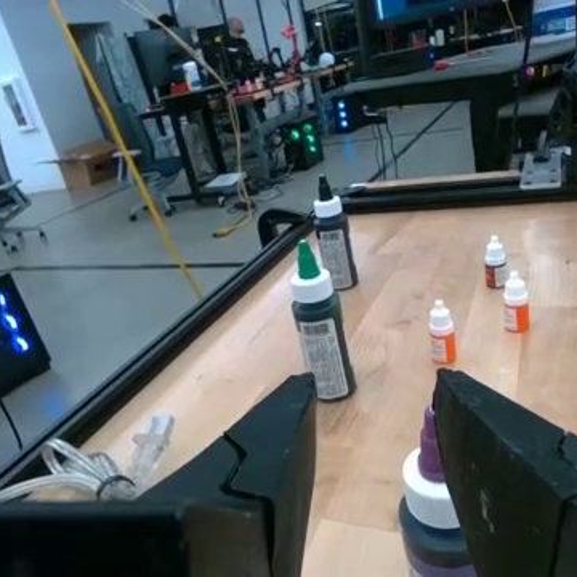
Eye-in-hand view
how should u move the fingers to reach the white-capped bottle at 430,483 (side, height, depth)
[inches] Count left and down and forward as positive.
-1.3, 3.6, 3.0

